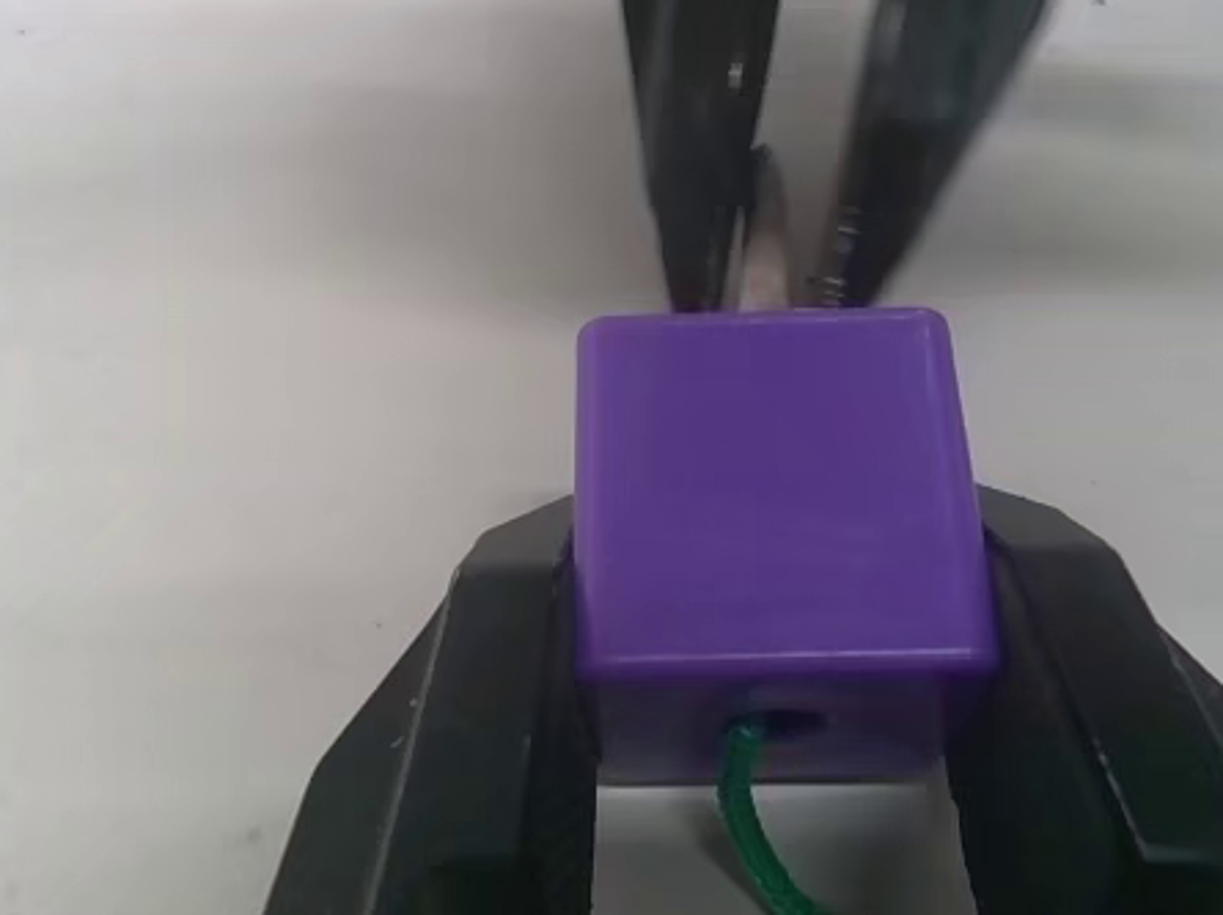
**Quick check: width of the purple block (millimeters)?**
29 millimeters

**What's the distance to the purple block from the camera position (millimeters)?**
78 millimeters

